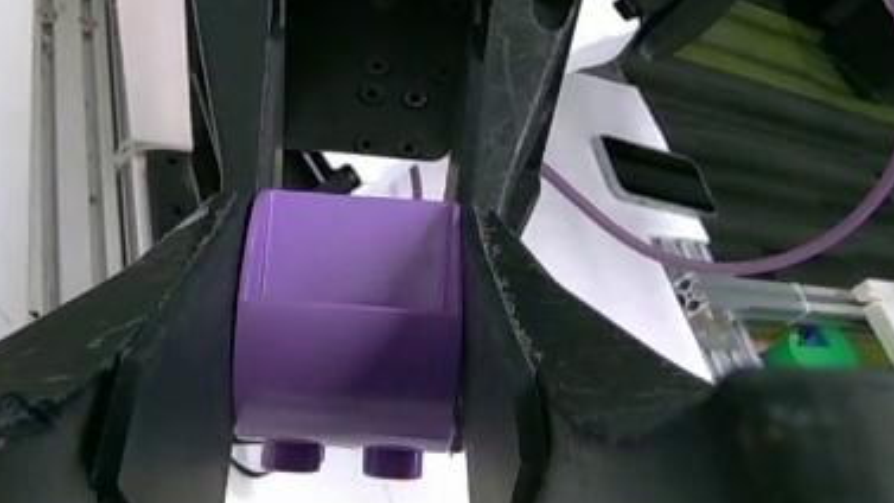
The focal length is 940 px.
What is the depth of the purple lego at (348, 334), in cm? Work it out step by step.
Actual size: about 3.7 cm
Opposite edges: (340, 444), (359, 198)
Size in pixels = sqrt((359 - 340)^2 + (444 - 198)^2) = 247 px
Depth = focal length * actual size / size in pixels = 940 * 3.7 / 247 = 14.1 cm
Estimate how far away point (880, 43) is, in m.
3.79
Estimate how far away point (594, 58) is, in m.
0.53
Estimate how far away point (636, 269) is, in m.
0.84
